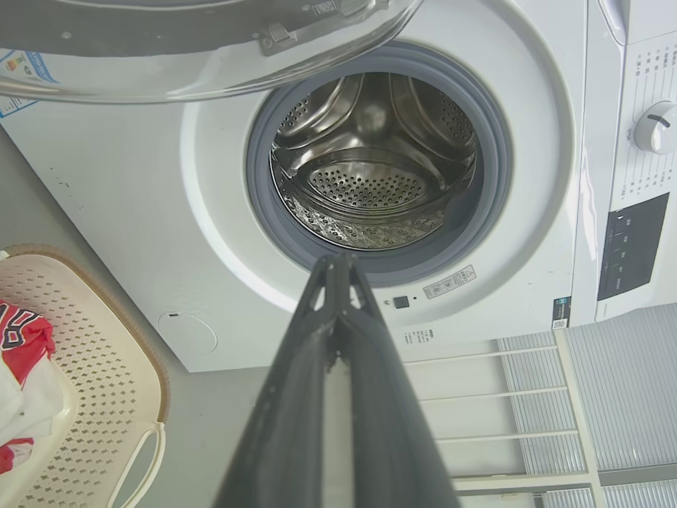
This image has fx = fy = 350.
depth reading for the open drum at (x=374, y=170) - 84.7 centimetres
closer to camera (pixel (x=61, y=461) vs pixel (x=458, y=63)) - Pixel (x=458, y=63)
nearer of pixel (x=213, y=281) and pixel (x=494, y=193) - Pixel (x=494, y=193)
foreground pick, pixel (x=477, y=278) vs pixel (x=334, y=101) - Pixel (x=477, y=278)
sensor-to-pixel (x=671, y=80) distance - 34.9 centimetres
